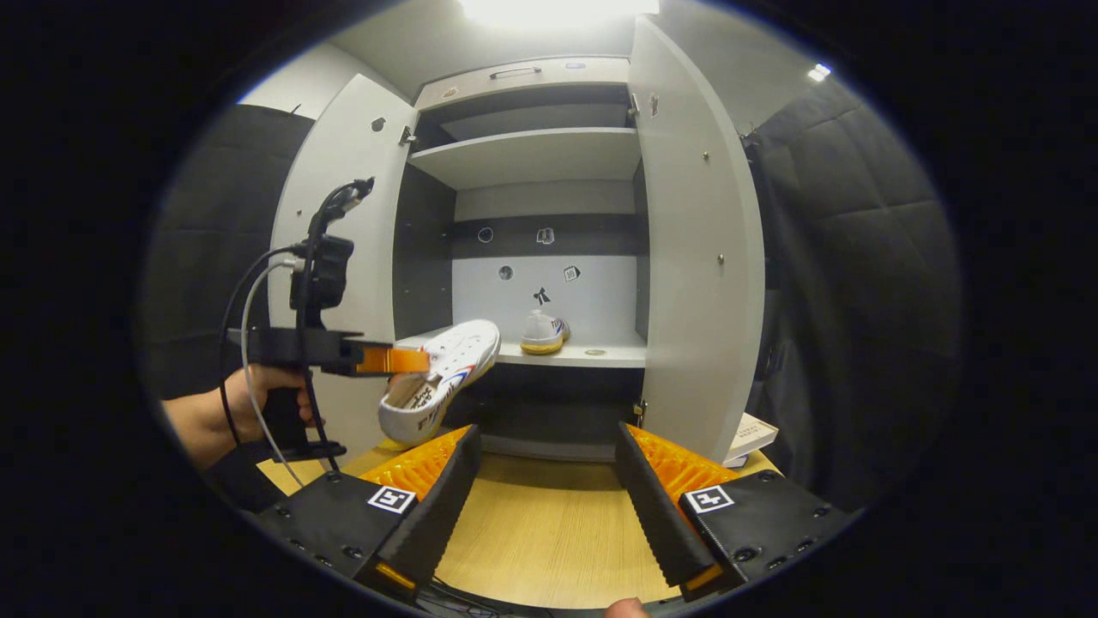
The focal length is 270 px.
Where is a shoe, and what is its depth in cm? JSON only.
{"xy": [546, 331], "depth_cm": 43.6}
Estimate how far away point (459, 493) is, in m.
0.09
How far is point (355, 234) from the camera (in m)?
0.35
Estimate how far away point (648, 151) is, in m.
0.33
